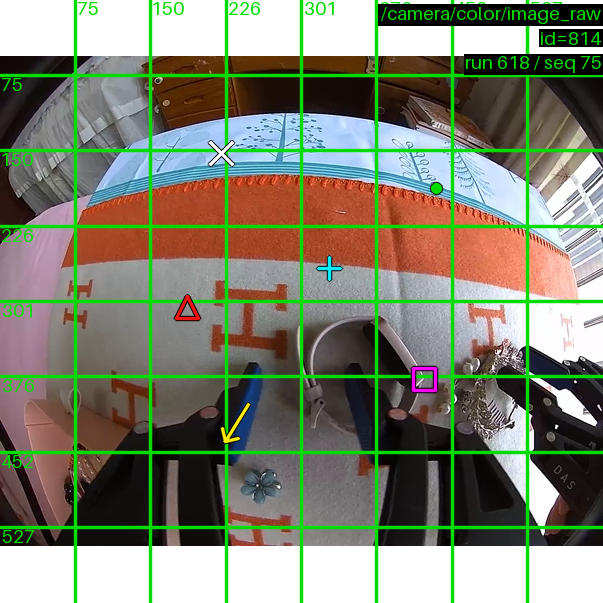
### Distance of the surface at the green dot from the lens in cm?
16.3

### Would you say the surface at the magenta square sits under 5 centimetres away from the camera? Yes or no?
No

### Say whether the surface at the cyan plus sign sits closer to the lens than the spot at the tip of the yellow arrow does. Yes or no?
No

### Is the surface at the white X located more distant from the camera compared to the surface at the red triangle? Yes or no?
Yes

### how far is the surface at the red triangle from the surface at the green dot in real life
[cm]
22.7

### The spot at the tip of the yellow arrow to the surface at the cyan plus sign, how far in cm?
11.1

